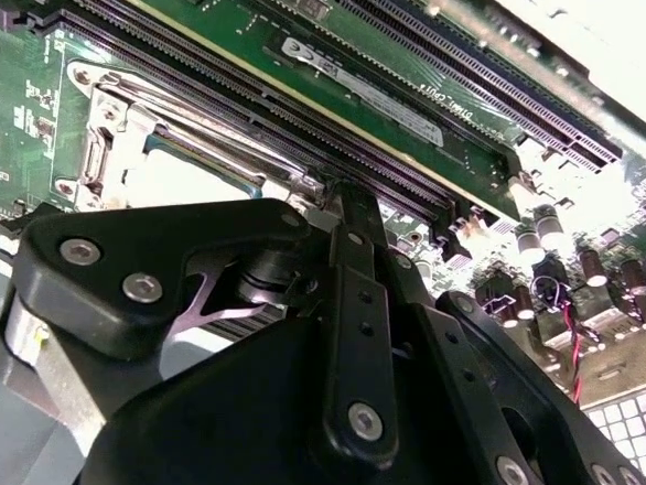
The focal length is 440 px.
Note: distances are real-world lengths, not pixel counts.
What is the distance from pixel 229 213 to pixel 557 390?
0.284 feet

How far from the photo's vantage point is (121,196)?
166 mm

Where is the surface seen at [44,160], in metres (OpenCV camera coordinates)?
(-0.108, -0.032, 0.167)

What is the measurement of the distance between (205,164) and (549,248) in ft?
0.400

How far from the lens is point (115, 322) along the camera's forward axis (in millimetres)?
68

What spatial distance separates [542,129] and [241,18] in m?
0.084

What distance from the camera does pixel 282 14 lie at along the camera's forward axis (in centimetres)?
11.3

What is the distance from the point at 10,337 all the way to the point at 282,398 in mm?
52

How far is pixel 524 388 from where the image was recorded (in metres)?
0.101

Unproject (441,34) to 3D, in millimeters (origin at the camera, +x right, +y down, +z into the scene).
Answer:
(29, -50, 103)

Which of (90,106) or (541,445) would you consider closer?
(541,445)

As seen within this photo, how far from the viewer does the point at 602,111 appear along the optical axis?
12.1 centimetres

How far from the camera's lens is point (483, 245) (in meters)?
0.142

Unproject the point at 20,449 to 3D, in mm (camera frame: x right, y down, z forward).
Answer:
(-123, 84, 177)

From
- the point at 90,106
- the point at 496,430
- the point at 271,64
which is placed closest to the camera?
the point at 496,430

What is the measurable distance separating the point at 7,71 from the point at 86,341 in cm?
12.0

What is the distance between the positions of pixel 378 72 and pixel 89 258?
9.0 centimetres

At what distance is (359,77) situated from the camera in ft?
0.375

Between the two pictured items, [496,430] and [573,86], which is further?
[573,86]

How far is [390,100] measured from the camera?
114 mm

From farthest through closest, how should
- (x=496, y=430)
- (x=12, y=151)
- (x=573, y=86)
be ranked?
(x=12, y=151)
(x=573, y=86)
(x=496, y=430)

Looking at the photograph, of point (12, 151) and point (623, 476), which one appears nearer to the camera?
point (623, 476)

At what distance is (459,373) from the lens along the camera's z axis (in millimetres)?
84
